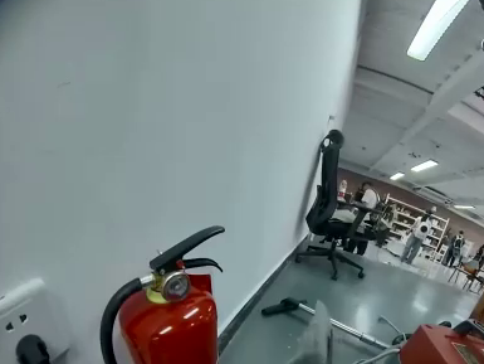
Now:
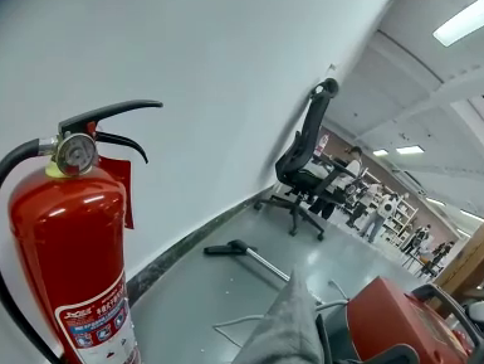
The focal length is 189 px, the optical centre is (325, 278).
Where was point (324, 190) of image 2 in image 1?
[356, 232]
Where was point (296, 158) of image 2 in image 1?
[323, 209]
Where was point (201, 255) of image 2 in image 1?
[260, 316]
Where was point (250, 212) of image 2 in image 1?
[293, 266]
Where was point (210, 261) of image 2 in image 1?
[269, 321]
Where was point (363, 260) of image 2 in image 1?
[407, 285]
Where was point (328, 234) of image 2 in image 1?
[368, 270]
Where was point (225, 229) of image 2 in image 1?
[275, 288]
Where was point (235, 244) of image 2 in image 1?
[288, 302]
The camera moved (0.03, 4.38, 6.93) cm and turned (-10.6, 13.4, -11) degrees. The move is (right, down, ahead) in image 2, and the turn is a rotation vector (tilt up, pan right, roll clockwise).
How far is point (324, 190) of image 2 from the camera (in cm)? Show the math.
In image 1: (356, 232)
Lens distortion: small
Without the rotation = (356, 232) rotated by (10.6, -13.4, 11) degrees = (324, 197)
Disparity in y = 197 - 190 = 7 px, too small to triangulate
Depth by eye ≈ 136.6 cm
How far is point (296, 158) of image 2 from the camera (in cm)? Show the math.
In image 1: (323, 209)
Lens distortion: too large to triangulate
Depth by eye ≈ 122.9 cm
